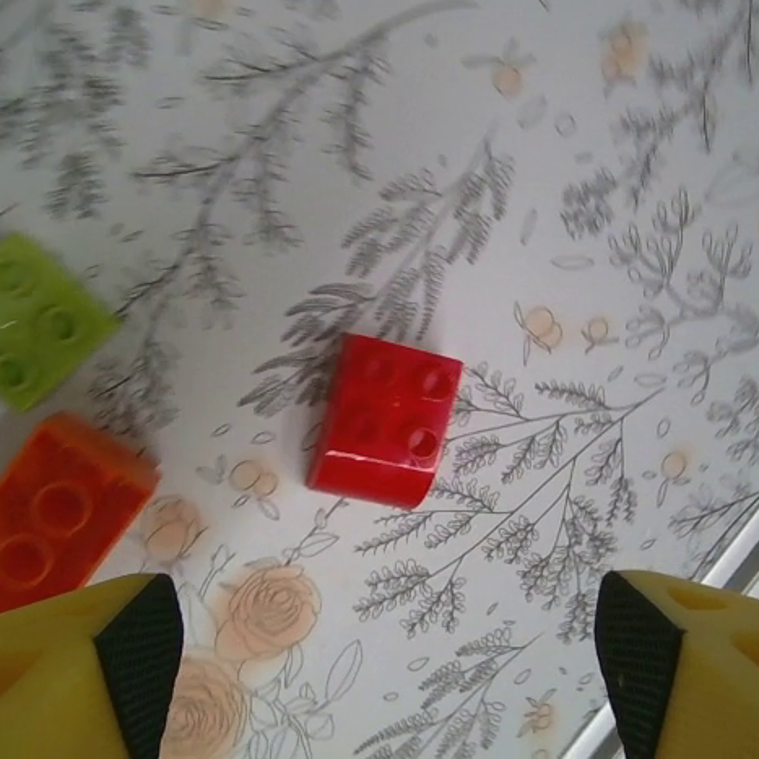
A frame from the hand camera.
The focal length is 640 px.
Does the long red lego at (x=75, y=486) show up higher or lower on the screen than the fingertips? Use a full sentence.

In the 2D image, the long red lego at (x=75, y=486) appears higher than the fingertips.

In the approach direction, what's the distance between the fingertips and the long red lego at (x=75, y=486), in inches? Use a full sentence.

Along the gripper's pointing direction, the long red lego at (x=75, y=486) lies ahead of the fingertips by 2.2 inches.

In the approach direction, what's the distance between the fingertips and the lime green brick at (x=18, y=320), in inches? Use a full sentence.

Along the gripper's pointing direction, the lime green brick at (x=18, y=320) lies ahead of the fingertips by 2.8 inches.

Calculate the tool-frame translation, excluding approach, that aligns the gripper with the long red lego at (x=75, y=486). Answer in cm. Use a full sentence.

To center the long red lego at (x=75, y=486) on the tool axis, the gripper moves 7.5 centimetres left and 2.1 centimetres down.

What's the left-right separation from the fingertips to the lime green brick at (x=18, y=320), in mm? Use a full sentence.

Centering the tool tip on the lime green brick at (x=18, y=320) calls for a sideways translation of 87 millimetres left.

